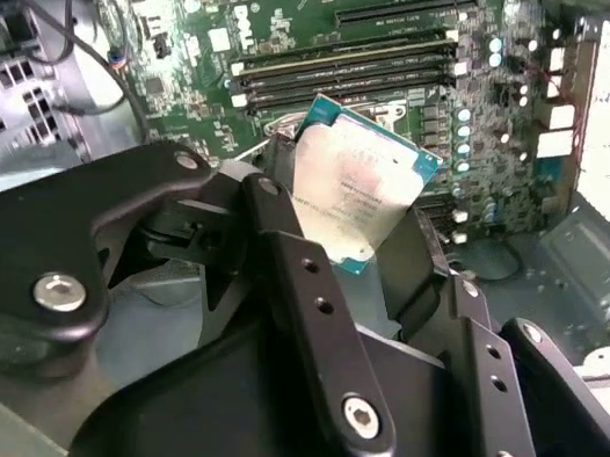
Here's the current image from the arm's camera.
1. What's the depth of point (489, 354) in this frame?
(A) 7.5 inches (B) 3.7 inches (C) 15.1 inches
(B)
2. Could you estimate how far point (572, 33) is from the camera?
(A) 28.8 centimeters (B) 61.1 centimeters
(A)
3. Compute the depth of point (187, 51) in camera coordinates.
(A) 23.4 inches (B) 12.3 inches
(B)
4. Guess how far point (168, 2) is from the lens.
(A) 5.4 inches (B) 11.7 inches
(B)
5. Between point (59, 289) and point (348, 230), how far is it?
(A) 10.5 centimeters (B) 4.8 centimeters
(A)
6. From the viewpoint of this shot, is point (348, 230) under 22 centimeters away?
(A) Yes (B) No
(A)
